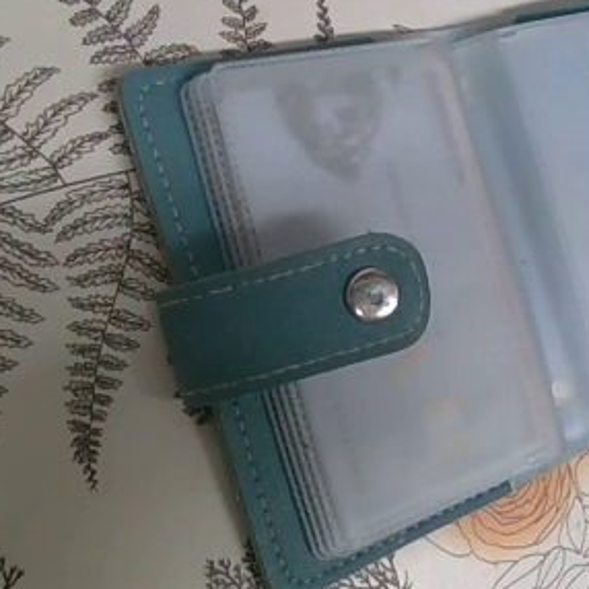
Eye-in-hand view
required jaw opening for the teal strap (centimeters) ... 2.0
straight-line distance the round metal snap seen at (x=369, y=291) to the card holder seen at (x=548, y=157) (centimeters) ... 6.6
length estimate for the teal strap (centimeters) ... 4.7
